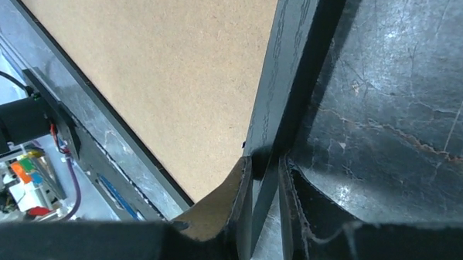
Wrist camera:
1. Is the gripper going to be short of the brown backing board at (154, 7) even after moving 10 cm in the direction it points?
No.
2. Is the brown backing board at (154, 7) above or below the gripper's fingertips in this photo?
Above.
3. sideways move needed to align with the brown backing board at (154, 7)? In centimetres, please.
5.7 cm to the left.
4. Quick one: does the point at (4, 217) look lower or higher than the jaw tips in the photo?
Lower.
